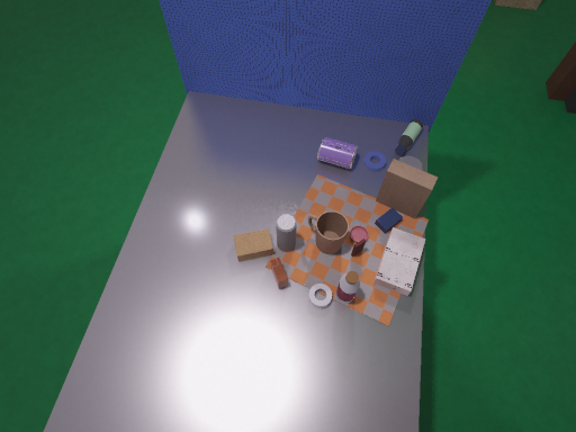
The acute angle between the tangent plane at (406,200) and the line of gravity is 0 deg.
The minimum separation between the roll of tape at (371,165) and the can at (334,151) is 2.9 centimeters.
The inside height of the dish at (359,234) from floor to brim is 0.8 centimeters.
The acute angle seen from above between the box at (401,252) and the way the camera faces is 23 deg.
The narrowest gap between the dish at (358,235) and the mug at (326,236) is 2.7 centimeters.
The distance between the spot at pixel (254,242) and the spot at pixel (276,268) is 10.2 centimeters.
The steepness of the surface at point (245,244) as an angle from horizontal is 0 deg.
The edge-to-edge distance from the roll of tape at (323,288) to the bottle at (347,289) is 1.3 centimeters.
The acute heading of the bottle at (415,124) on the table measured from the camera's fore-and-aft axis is 33 deg.
